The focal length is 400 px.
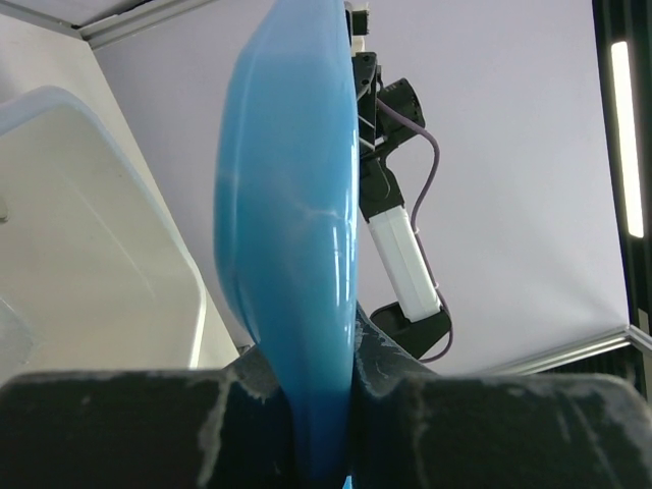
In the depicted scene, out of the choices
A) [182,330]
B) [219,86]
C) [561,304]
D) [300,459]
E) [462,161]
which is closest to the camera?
[300,459]

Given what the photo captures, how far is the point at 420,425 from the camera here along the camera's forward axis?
34 millimetres

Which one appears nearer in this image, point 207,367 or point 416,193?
point 207,367

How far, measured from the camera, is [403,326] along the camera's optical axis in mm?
588

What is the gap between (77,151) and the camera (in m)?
0.32

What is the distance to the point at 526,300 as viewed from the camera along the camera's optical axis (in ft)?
3.30

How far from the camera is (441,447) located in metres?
0.03

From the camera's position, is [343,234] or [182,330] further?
[182,330]

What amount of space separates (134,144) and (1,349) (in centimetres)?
49.9

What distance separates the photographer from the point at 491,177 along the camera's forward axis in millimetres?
898

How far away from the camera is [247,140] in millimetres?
79

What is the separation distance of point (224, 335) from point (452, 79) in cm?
73.1

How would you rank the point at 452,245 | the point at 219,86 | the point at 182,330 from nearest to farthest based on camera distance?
the point at 182,330, the point at 219,86, the point at 452,245

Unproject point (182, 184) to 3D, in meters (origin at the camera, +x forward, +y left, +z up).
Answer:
(0.854, 0.322, 0.126)

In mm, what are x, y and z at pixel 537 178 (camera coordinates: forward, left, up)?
(908, -472, 149)

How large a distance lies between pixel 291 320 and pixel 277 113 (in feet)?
0.13

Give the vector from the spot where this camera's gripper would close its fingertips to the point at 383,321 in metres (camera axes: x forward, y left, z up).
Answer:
(0.470, -0.082, -0.102)

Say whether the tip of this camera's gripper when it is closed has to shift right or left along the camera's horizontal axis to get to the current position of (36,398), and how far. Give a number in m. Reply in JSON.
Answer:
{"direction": "left", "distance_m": 0.023}

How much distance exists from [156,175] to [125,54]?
23.9cm

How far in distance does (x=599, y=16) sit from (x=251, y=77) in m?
1.02

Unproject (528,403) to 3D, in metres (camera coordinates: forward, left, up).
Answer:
(0.033, -0.016, -0.013)

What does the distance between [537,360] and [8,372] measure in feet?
3.67

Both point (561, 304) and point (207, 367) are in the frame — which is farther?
point (561, 304)

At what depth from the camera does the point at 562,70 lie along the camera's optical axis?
842 millimetres

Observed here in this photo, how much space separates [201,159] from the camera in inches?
33.06

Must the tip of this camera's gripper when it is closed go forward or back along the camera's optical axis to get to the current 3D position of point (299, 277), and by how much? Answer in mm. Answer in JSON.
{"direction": "back", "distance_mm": 74}

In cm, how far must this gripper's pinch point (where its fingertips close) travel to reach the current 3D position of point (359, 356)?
6.5
